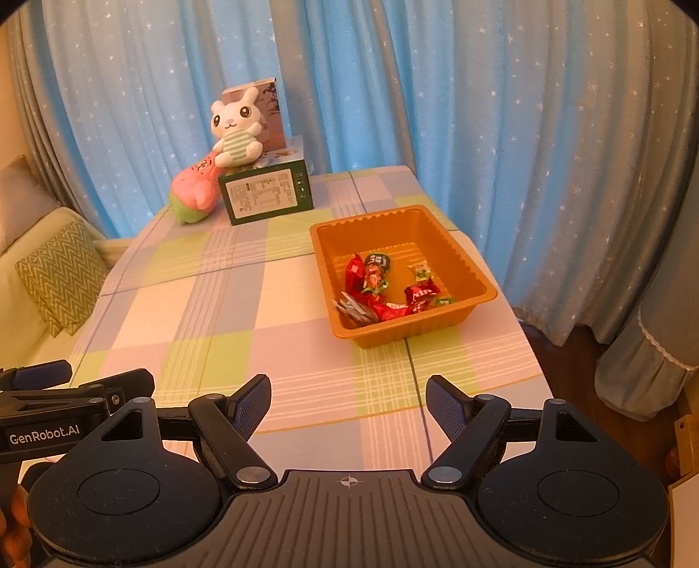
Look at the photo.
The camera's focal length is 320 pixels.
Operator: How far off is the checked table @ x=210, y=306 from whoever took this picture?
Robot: roughly 0.531 m
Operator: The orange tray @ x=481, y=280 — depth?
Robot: roughly 0.407 m
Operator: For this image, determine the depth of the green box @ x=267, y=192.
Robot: roughly 0.692 m
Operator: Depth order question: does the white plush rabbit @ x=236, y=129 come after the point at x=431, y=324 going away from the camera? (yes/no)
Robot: yes
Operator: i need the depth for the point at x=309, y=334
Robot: roughly 0.462 m
